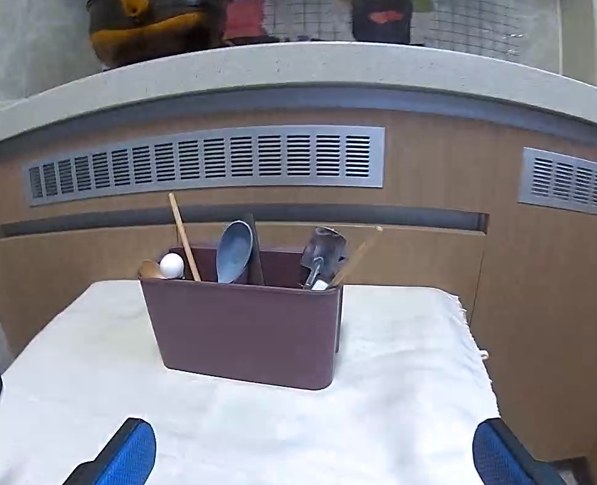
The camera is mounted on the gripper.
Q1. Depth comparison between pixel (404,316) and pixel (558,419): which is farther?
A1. pixel (558,419)

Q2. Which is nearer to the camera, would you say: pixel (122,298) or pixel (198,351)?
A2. pixel (198,351)

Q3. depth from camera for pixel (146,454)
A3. approximately 0.094 m

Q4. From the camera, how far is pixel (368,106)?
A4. approximately 0.457 m

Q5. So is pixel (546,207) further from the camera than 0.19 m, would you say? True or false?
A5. true

